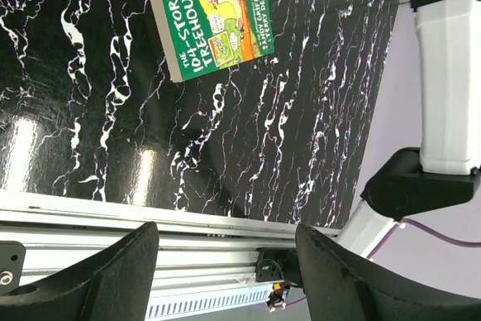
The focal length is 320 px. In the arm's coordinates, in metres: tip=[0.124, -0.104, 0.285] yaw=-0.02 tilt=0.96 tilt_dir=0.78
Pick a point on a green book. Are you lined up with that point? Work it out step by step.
Green book: pixel (213, 28)
Going straight down, the gripper lands at: (48, 159)
Gap right in the picture ~ 0.216 m
Gap up in the picture ~ 0.161 m
Picture right, in the arm's axes = (cos(yaw), sin(yaw)) = (cos(-0.02), sin(-0.02)) = (1.000, -0.020)
Picture up, in the arm's axes = (-sin(yaw), cos(yaw)) = (0.020, 1.000)
Move = gap right * picture right + gap up * picture up = 0.216 * (1.000, -0.020) + 0.161 * (0.020, 1.000) = (0.219, 0.157) m
Goal = tip + move = (0.124, -0.104) + (0.219, 0.157) = (0.343, 0.053) m
Distance to move = sqrt(0.219**2 + 0.157**2) = 0.269 m
Lined up (within 0.02 m)? 0.269 >= 0.02, so no
